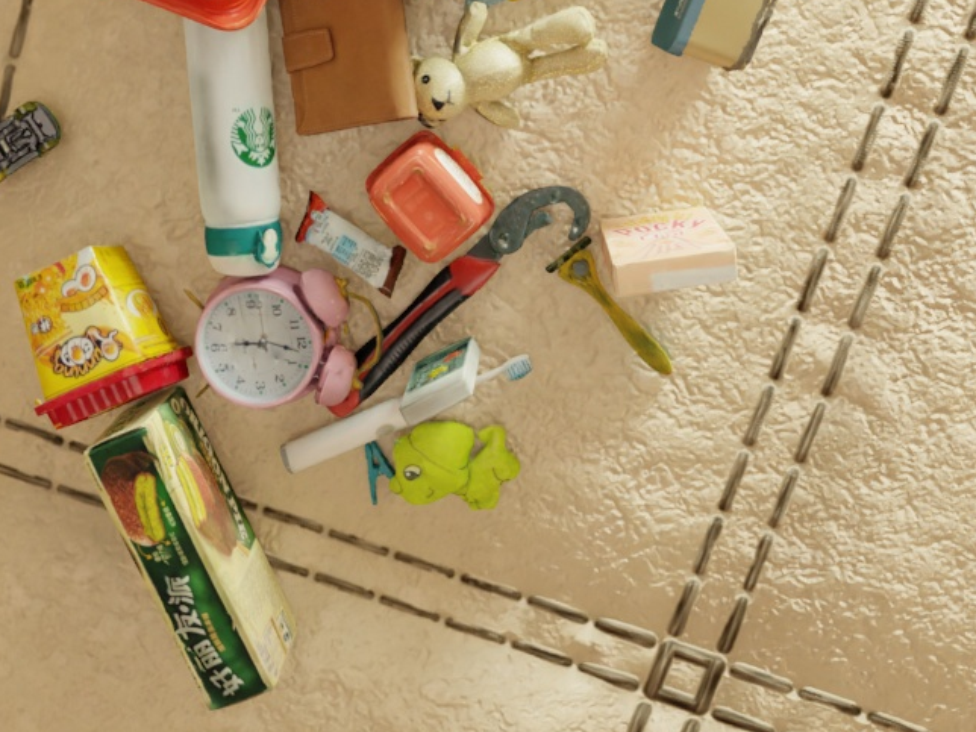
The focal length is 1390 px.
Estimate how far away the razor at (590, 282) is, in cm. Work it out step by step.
Opposite edges: (555, 258), (672, 368)
Real size parallel to the image plane ≈ 12.8 cm
Apparent size = √((672 − 555)² + (368 − 258)²) = 161 px
Distance = focal length × real size / apparent size = 1390 × 12.8 / 161 = 110.5 cm
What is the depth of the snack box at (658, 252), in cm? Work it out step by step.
Opposite edges: (601, 265), (735, 245)
Real size parallel to the image plane ≈ 10.0 cm
Apparent size = √((735 − 601)² + (265 − 245)²) = 135 px
Distance = focal length × real size / apparent size = 1390 × 10.0 / 135 = 103.0 cm
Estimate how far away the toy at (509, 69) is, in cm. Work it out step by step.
Opposite edges: (412, 57), (605, 62)
Real size parallel to the image plane ≈ 14.7 cm
Apparent size = √((605 − 412)² + (62 − 57)²) = 193 px
Distance = focal length × real size / apparent size = 1390 × 14.7 / 193 = 105.9 cm
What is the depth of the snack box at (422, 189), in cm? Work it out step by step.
Opposite edges: (393, 150), (470, 239)
Real size parallel to the image plane ≈ 9.1 cm
Apparent size = √((470 − 393)² + (239 − 150)²) = 118 px
Distance = focal length × real size / apparent size = 1390 × 9.1 / 118 = 107.2 cm
